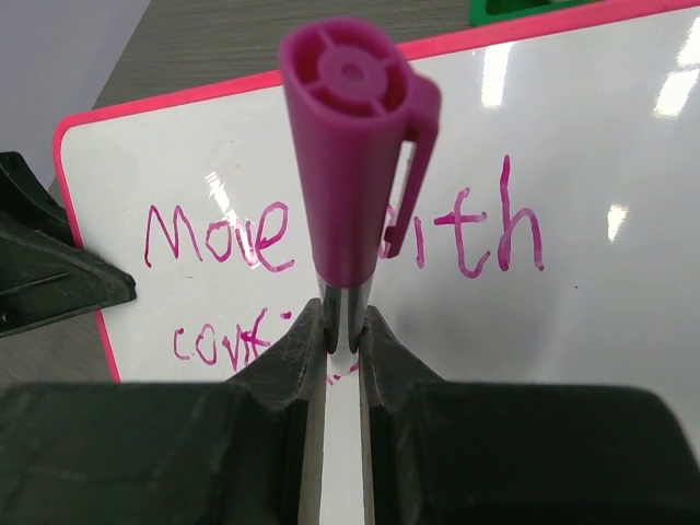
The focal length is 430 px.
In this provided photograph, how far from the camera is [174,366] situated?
9.65 inches

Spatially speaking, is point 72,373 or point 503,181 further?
point 72,373

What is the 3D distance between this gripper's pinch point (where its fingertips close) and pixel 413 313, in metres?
0.031

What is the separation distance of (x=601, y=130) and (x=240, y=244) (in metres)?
0.147

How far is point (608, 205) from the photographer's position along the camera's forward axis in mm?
127

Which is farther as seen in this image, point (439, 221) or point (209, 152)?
point (209, 152)

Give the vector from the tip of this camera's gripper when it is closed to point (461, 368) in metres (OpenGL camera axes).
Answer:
(0.044, -0.022, -0.013)

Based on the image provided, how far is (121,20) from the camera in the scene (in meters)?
0.654

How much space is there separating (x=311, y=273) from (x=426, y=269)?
0.167ft

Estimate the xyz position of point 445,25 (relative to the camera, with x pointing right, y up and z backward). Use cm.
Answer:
(8.3, 20.8, -37.4)

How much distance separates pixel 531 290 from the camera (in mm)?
144

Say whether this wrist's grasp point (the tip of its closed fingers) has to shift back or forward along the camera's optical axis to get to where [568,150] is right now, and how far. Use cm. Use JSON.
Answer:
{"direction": "back", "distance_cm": 2.2}

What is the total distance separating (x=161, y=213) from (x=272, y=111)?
87 millimetres

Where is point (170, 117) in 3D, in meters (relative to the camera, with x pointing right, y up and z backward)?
(-0.083, 0.066, -0.193)

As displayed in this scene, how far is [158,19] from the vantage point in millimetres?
608

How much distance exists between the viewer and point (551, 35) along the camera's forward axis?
121 mm

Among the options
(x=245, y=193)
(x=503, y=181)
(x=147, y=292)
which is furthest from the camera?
(x=147, y=292)

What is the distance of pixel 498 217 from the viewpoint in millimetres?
142

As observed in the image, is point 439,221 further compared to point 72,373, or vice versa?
point 72,373

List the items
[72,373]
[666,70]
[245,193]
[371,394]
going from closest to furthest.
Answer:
1. [371,394]
2. [666,70]
3. [245,193]
4. [72,373]

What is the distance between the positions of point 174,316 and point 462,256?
16.1 centimetres

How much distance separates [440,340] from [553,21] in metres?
0.110

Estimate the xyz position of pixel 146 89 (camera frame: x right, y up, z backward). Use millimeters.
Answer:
(-270, 228, -559)

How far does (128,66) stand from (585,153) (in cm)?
66.0

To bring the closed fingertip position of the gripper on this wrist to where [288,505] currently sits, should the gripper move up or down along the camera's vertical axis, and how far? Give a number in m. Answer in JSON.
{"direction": "down", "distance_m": 0.020}

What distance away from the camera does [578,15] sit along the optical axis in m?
0.117

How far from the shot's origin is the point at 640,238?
0.125 meters
